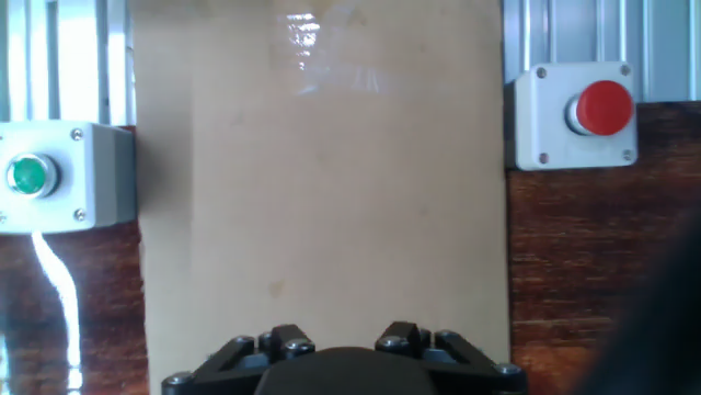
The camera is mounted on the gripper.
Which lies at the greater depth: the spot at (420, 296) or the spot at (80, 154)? The spot at (420, 296)
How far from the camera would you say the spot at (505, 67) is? 0.402 m
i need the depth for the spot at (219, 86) 0.389 m
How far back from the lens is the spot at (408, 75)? 0.394 m
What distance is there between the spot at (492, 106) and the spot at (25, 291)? 0.399 m
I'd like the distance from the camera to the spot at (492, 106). 0.397 m
